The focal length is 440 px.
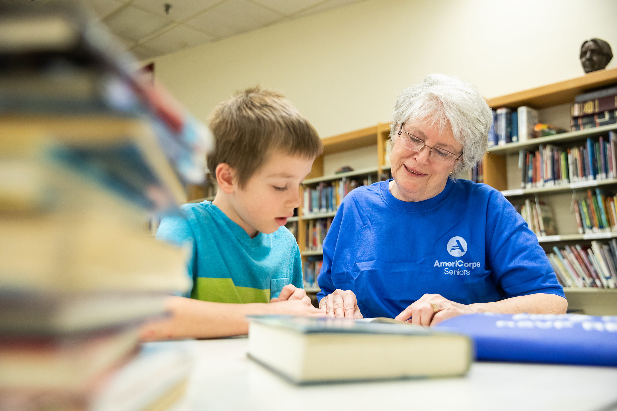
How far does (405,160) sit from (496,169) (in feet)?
7.94

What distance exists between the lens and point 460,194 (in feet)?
4.77

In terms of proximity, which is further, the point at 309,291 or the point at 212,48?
the point at 212,48

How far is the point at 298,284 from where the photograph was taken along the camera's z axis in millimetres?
1401

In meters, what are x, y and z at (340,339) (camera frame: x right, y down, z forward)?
(0.03, 0.12, 0.40)

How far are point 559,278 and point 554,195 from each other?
0.67 metres

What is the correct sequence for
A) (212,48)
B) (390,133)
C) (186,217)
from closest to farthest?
1. (186,217)
2. (390,133)
3. (212,48)

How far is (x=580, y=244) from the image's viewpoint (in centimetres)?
318

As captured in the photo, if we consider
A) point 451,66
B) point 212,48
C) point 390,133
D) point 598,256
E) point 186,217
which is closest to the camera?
point 186,217

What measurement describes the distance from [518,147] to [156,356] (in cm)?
358

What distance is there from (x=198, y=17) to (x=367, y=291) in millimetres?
4748

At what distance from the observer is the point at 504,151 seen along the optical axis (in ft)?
11.5

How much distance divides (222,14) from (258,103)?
178 inches

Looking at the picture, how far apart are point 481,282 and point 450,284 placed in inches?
3.7

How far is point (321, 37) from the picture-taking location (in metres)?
4.98

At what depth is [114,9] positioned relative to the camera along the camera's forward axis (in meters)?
4.88

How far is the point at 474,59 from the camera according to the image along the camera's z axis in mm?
3969

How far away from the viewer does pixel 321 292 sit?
4.67ft

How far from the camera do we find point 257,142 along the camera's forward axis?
3.42ft

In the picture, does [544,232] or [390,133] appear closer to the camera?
[390,133]

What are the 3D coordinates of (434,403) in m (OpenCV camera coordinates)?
(0.10, 0.16, 0.36)

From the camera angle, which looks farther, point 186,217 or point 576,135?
point 576,135

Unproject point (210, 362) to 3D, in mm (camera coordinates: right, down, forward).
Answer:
(-121, 194, 539)
